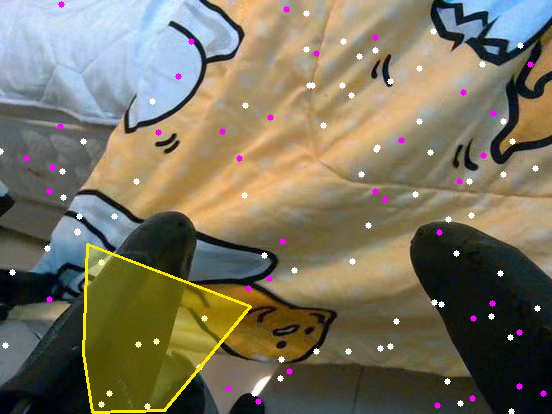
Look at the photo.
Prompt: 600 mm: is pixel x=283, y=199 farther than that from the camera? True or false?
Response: false

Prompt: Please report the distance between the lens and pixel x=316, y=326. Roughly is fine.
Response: Maybe 294 mm.

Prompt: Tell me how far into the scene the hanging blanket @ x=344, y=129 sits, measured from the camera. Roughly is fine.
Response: Roughly 266 mm from the viewpoint.

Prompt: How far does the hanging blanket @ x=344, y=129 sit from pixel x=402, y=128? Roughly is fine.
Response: 42 mm or so.

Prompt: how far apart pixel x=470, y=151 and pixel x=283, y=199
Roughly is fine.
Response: It comes to 134 mm.

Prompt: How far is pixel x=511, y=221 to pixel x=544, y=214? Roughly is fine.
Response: That's roughly 19 mm.

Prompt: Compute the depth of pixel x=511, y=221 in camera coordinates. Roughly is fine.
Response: Looks like 238 mm.

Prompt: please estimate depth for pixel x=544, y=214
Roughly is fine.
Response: The camera is 232 mm from pixel x=544, y=214.

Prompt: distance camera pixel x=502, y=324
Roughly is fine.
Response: 68 mm, roughly.

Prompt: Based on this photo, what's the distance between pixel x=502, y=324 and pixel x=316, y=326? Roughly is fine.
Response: They're about 240 mm apart.

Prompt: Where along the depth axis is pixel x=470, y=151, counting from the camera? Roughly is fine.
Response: Roughly 236 mm.

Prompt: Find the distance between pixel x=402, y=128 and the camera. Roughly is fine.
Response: 245 mm.

